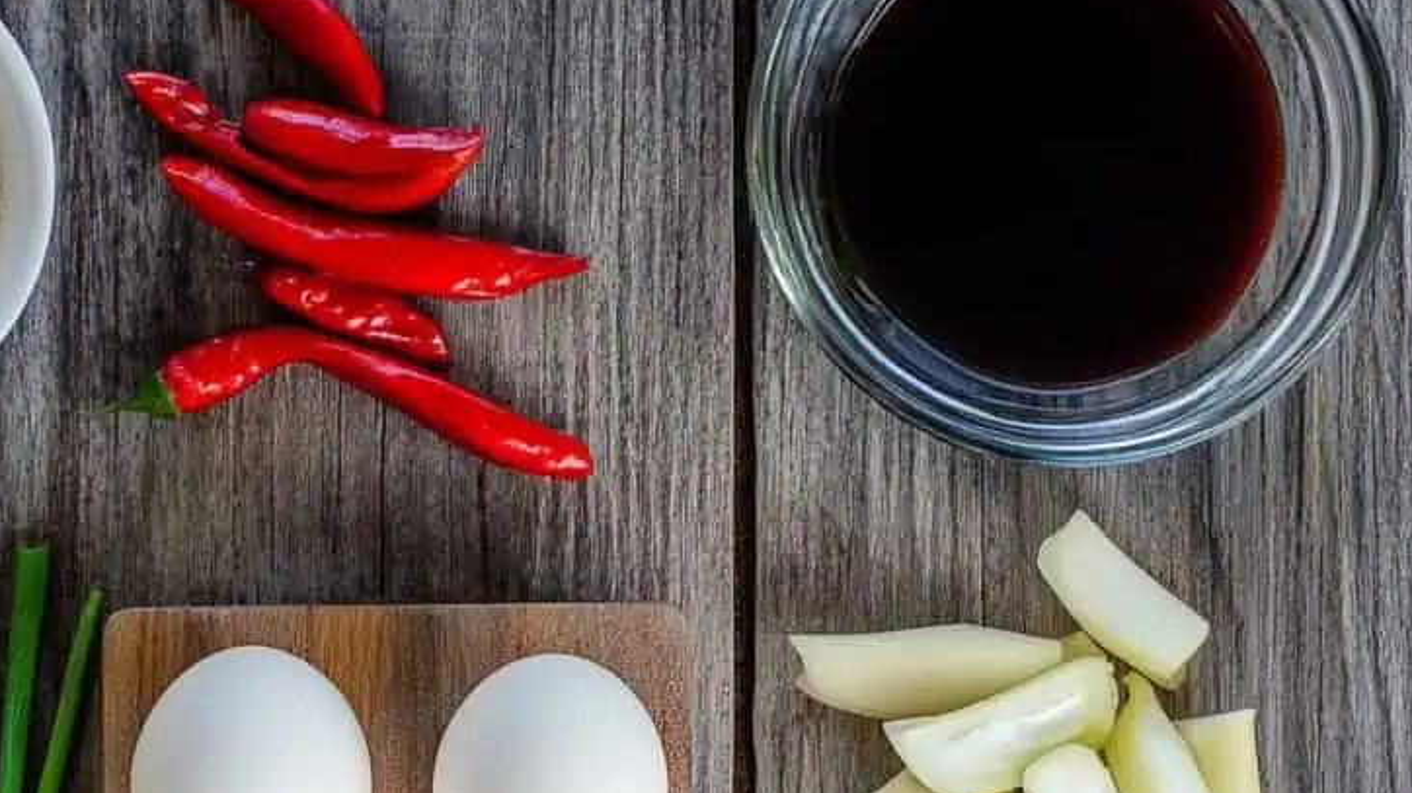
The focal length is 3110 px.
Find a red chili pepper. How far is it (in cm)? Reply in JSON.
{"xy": [367, 375], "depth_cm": 64.3}
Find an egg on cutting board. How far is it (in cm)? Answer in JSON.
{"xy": [250, 786], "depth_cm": 58.8}
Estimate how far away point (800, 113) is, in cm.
63.3
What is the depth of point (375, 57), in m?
0.654
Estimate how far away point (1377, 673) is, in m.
0.657
